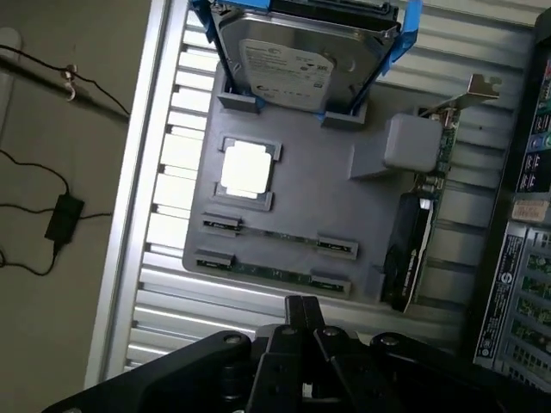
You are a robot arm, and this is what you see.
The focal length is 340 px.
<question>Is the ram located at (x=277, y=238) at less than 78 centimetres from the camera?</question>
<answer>yes</answer>
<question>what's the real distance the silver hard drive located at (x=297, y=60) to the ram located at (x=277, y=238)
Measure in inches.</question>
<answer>6.5 inches</answer>
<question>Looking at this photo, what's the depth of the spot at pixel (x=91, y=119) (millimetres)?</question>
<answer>1185 millimetres</answer>
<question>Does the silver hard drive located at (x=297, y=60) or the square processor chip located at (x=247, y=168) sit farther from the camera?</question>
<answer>the square processor chip</answer>
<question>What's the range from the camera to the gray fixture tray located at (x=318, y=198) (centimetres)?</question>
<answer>32.3 centimetres</answer>
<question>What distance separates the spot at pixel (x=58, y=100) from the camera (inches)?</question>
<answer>46.8 inches</answer>
